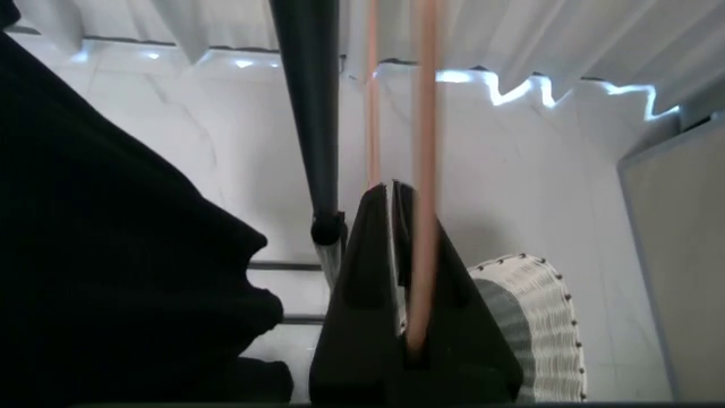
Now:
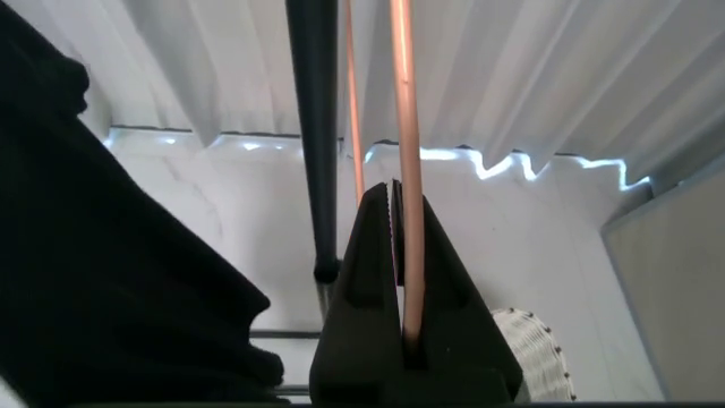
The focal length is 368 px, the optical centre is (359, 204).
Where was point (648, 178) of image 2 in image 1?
[678, 108]
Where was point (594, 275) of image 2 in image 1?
[604, 212]
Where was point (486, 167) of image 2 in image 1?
[502, 92]
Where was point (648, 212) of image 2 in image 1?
[674, 147]
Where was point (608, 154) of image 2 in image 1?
[638, 80]
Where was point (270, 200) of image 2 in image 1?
[266, 125]
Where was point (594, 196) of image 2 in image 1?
[616, 127]
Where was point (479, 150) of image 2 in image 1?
[496, 72]
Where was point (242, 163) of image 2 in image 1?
[235, 83]
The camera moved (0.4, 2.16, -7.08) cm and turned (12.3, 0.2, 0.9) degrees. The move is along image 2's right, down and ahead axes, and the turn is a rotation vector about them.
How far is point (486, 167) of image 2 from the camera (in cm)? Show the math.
In image 1: (502, 92)
Lens distortion: small
Corrected for the turn = (502, 92) rotated by (-12.3, -0.2, -0.9) degrees = (494, 172)
Shift in x = 494 - 486 = 8 px, too small to triangulate
Estimated depth ~ 133.7 cm
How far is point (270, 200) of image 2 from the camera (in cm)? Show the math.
In image 1: (266, 125)
Lens distortion: small
Corrected for the turn = (266, 125) rotated by (-12.3, -0.2, -0.9) degrees = (266, 207)
Shift in y = 207 - 200 = 7 px, too small to triangulate
Estimated depth ~ 125.8 cm
